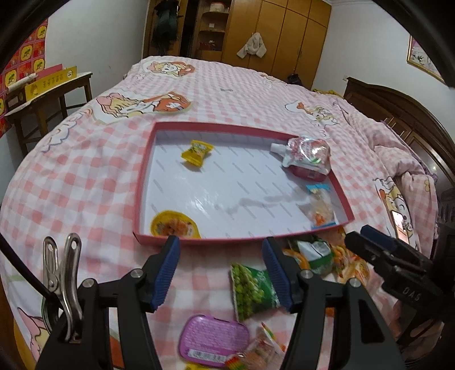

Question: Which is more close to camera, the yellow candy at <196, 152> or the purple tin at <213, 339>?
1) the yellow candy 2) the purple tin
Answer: 2)

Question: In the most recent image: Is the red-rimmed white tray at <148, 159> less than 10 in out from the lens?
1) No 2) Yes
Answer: 2)

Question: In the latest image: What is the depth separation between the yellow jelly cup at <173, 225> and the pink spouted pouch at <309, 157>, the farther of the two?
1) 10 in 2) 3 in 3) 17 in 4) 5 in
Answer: 2)

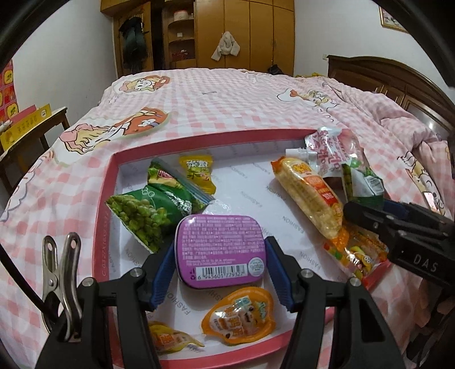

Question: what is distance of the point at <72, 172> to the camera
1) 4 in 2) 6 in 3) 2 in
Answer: 2)

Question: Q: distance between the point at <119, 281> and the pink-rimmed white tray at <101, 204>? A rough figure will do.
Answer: 3 in

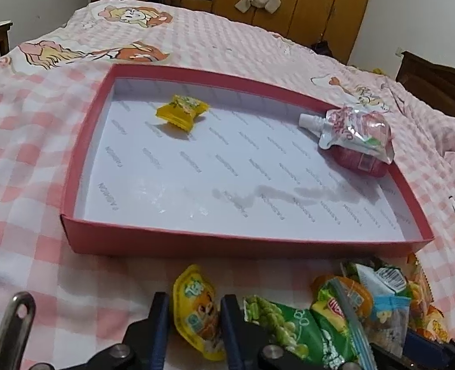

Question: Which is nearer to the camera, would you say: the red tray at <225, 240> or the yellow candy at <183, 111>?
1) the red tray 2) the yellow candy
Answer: 1)

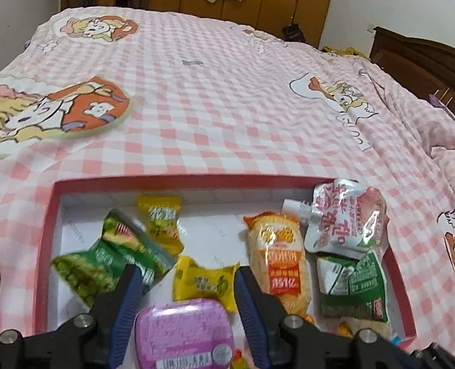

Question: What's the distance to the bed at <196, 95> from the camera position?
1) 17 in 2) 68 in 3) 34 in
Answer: 1)

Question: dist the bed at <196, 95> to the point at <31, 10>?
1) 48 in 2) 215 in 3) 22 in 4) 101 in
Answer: 4)

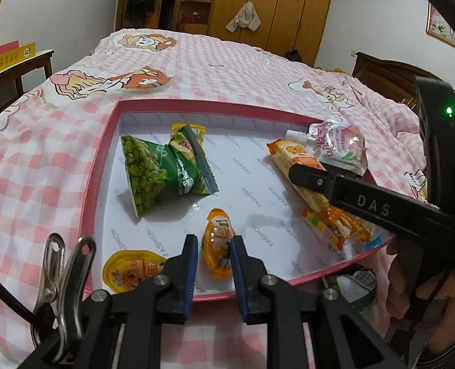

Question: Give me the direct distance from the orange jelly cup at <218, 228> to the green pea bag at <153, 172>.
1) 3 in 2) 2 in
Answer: 2)

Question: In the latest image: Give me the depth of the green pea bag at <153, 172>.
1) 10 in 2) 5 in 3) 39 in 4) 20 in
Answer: 2)

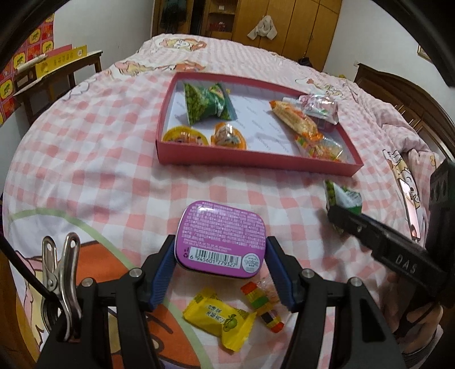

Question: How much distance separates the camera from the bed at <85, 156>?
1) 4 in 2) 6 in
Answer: 2)

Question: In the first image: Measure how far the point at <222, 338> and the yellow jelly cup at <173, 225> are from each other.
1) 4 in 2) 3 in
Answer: 1)

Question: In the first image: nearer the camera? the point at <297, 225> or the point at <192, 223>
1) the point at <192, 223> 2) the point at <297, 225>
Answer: 1)

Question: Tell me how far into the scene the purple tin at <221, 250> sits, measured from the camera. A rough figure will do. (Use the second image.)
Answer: 4 in

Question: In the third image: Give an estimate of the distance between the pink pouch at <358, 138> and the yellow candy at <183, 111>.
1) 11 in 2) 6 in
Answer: 2)

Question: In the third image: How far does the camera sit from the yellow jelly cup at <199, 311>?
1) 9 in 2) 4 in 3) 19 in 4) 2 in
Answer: 2)

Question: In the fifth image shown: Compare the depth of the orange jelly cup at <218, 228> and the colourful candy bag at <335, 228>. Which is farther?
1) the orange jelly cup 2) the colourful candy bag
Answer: 2)

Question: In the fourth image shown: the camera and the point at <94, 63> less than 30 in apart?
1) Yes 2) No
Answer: 1)

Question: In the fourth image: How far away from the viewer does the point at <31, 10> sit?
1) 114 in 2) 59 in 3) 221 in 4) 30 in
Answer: 2)

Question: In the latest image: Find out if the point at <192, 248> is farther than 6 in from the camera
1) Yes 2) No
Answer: 2)

